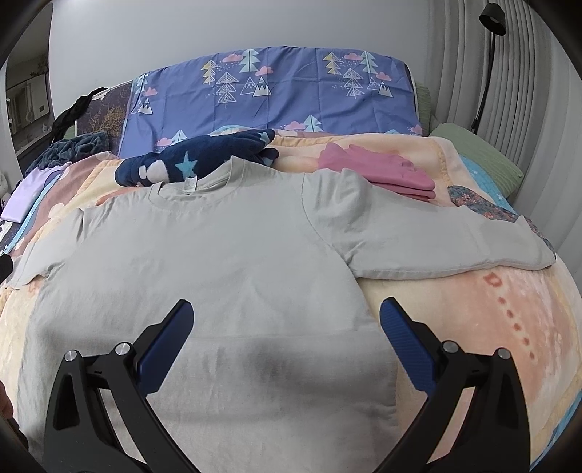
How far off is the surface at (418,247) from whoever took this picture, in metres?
0.237 metres
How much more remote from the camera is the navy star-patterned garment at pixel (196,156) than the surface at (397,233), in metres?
0.099 metres
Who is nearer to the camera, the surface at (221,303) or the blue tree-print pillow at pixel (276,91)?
the surface at (221,303)
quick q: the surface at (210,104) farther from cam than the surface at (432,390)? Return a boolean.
true
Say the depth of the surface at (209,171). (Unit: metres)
0.365 metres
